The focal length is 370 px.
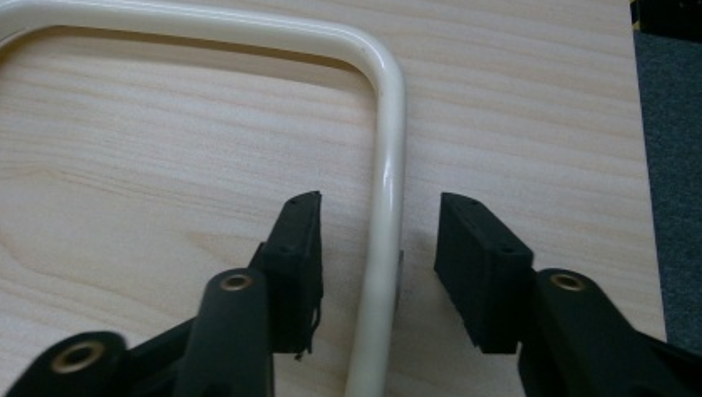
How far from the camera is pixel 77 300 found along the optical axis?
4.17 inches

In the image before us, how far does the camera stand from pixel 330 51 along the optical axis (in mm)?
133

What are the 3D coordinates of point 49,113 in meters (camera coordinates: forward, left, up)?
(0.130, 0.109, 0.031)

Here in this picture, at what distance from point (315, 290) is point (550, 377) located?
47 mm

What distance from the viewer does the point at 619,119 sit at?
135 millimetres

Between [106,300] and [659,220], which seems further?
[659,220]

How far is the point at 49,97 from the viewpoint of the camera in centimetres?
13.2

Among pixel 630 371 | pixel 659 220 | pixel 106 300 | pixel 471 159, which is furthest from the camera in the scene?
pixel 659 220

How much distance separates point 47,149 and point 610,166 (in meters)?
0.20

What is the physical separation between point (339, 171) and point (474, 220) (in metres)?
0.06

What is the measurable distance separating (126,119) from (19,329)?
0.07 metres

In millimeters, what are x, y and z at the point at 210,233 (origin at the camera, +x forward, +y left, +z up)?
(115, 44, -11)

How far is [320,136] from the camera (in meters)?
0.13

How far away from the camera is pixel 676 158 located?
85.7 centimetres

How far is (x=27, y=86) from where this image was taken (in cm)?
13.4

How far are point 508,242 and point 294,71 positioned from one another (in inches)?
4.06

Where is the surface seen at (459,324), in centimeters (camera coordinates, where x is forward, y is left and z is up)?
(10.6, -3.2, -3.7)

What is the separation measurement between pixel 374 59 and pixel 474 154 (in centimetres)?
4.8

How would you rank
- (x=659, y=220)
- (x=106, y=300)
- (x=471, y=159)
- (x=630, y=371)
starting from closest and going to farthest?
(x=630, y=371) < (x=106, y=300) < (x=471, y=159) < (x=659, y=220)

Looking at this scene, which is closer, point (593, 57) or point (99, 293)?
point (99, 293)

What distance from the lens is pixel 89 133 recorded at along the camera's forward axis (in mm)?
127

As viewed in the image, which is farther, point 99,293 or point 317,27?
point 317,27

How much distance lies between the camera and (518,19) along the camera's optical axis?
0.501 ft
